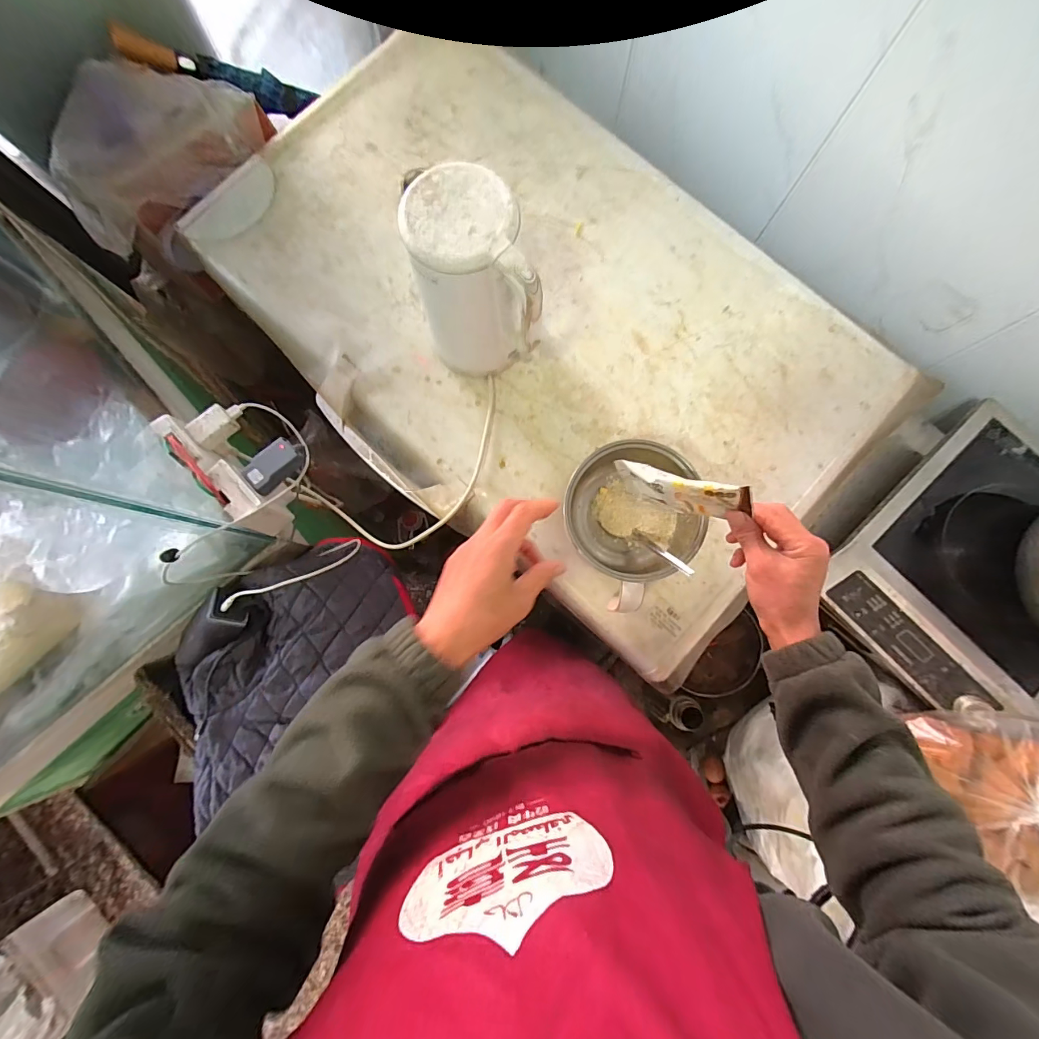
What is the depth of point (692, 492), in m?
0.461
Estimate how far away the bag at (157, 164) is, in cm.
78.7
